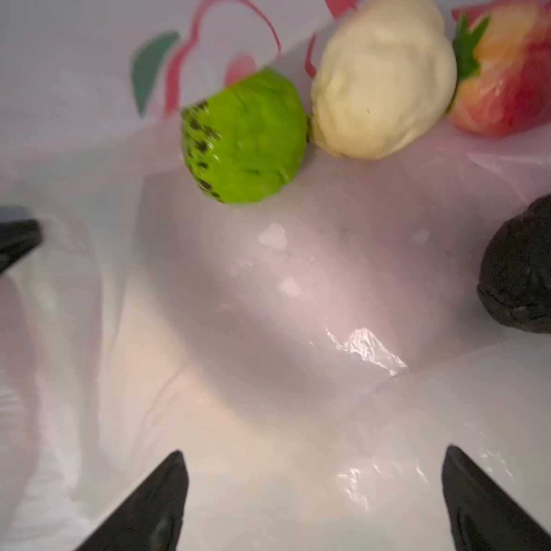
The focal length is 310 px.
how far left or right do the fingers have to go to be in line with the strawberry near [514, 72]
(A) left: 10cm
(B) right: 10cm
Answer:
B
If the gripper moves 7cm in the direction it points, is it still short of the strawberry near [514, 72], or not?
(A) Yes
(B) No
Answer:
A
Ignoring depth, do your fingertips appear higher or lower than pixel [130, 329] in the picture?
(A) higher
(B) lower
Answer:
B
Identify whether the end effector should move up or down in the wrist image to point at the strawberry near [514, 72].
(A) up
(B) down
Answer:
A
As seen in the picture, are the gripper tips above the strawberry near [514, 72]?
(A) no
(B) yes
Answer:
A
